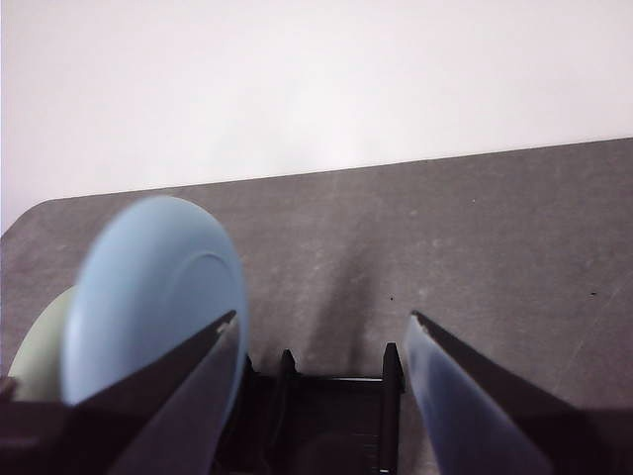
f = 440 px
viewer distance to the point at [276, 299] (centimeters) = 61
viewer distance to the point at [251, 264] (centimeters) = 67
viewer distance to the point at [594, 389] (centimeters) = 43
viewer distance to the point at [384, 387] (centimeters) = 40
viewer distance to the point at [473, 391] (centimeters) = 9
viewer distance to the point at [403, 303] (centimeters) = 56
